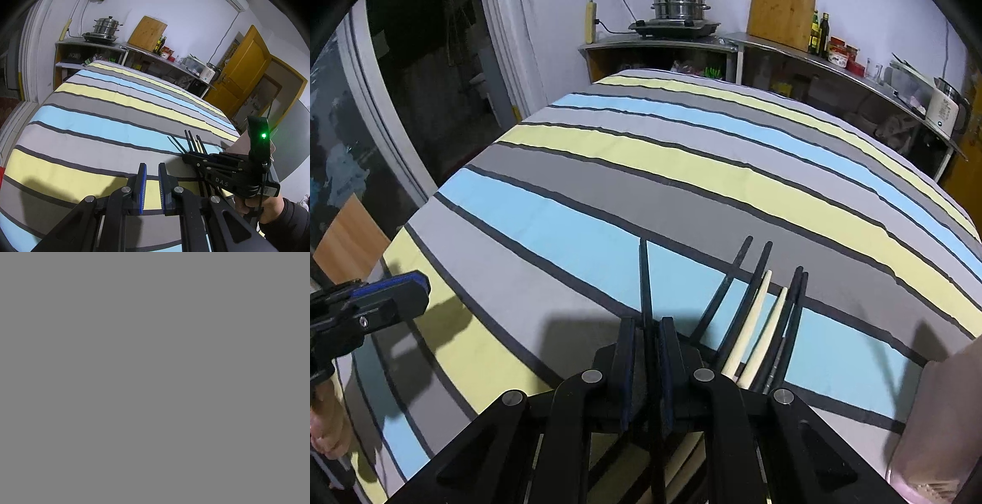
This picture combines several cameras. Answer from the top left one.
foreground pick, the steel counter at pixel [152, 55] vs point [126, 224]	point [126, 224]
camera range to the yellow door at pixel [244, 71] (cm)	115.6
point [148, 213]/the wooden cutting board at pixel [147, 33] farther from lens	wooden cutting board at pixel [147, 33]
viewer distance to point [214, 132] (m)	0.372
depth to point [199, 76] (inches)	47.4
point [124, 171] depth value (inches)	6.1
